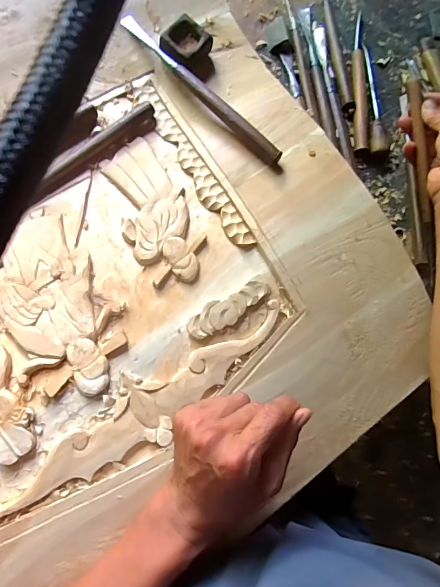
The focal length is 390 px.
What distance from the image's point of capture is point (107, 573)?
1.047 ft

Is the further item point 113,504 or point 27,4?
point 27,4

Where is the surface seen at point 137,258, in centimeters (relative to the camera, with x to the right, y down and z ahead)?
(-8.5, -3.6, 40.1)

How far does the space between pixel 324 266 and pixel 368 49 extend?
373 mm

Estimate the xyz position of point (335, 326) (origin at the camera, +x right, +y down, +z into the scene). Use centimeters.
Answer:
(12.3, 3.5, 41.2)

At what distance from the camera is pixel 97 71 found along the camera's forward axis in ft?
1.507

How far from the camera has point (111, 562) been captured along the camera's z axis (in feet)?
1.064

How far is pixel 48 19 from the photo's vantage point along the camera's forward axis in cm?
44.7

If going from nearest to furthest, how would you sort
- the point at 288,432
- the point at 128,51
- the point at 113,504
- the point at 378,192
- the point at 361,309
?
the point at 288,432 < the point at 113,504 < the point at 361,309 < the point at 128,51 < the point at 378,192

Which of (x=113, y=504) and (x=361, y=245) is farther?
(x=361, y=245)

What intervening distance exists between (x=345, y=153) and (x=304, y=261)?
0.197 meters

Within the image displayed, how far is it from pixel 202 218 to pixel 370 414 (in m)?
0.283

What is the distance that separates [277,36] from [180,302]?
40.7 cm

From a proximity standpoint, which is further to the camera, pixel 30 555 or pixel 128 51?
pixel 128 51

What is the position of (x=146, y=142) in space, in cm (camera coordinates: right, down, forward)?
(-8.5, -17.5, 45.1)

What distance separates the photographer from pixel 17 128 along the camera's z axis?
0.430 m

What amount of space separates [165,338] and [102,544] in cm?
19.2

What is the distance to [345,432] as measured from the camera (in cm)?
42.0

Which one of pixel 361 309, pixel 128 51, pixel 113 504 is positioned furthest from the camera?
pixel 128 51

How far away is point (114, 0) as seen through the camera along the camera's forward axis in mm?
459

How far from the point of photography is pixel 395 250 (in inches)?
17.11

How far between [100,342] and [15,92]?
304 mm

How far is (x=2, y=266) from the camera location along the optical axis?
1.277ft
